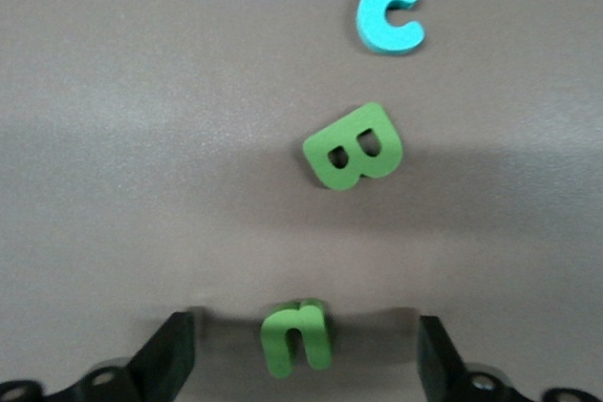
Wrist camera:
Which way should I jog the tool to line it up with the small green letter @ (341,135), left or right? right
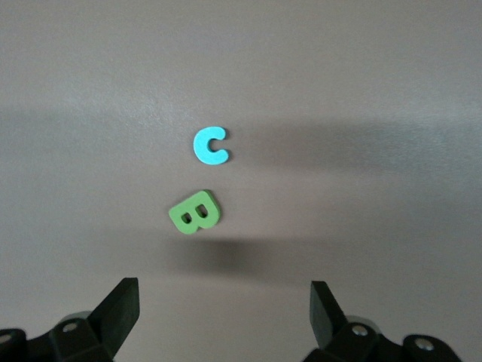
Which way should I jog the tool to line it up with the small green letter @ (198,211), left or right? left
